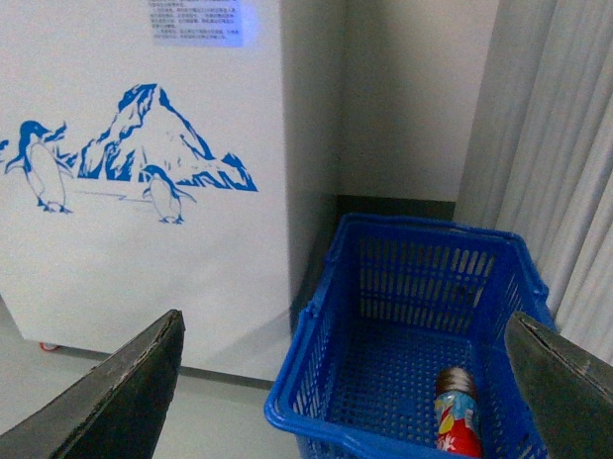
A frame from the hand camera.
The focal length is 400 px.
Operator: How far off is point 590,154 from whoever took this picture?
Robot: Roughly 44.2 cm.
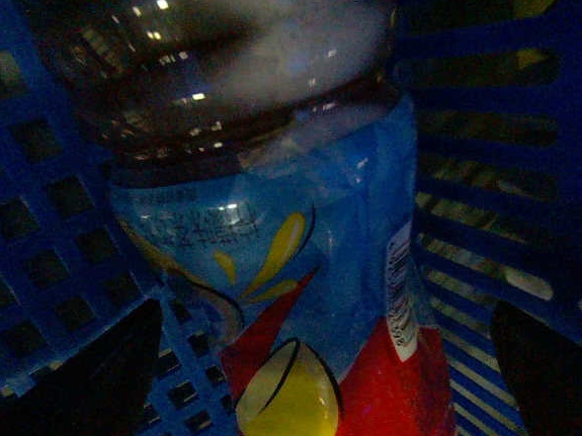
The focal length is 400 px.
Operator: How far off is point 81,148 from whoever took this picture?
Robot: Roughly 9.4 cm.
